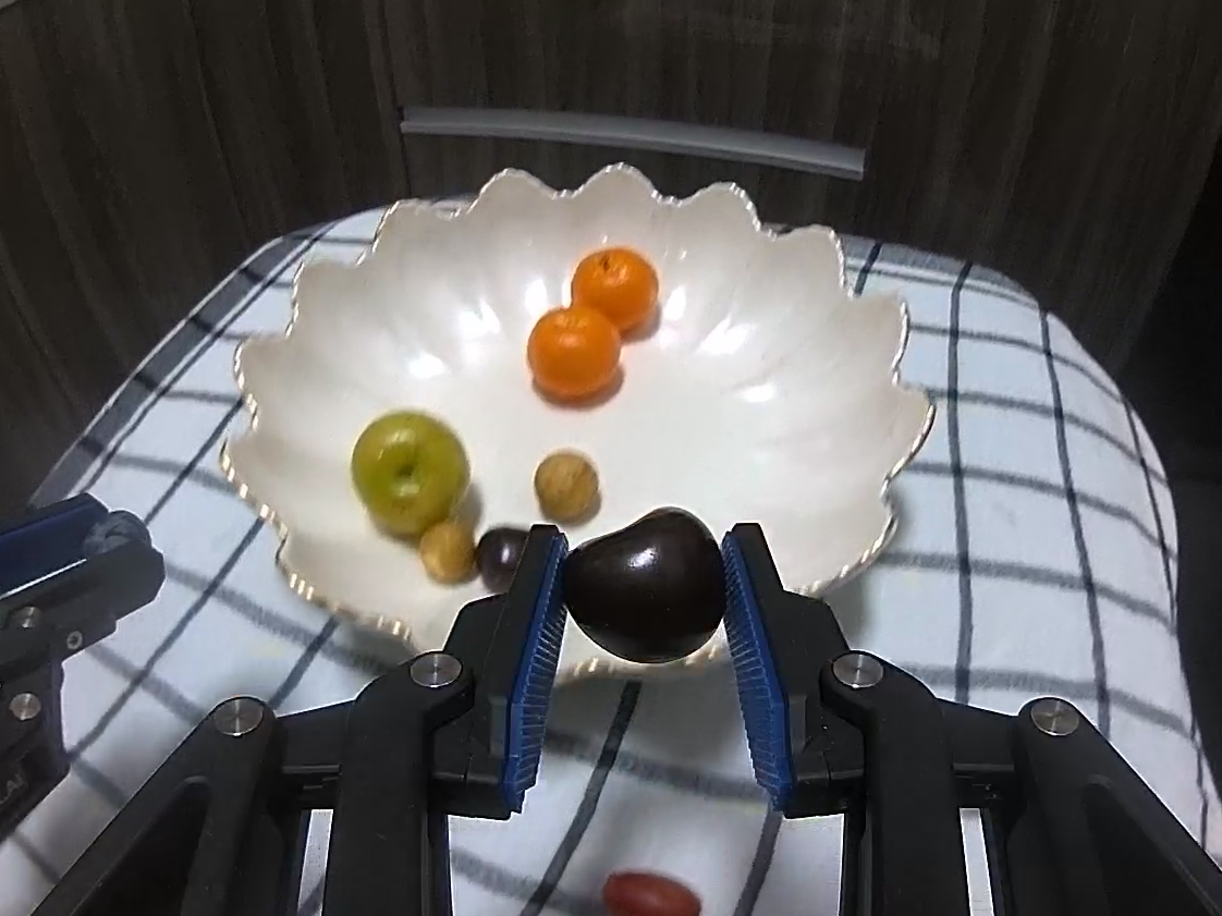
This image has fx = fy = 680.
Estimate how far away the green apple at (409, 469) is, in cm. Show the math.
Real size: about 4.5 cm
Edges: (376, 418), (443, 519)
Apparent size = sqrt((443 - 376)^2 + (519 - 418)^2) = 121 px
Depth = focal length * real size / apparent size = 680 * 4.5 / 121 = 25.3 cm
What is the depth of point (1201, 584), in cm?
45.9
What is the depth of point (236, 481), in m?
0.20
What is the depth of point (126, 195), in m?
0.73
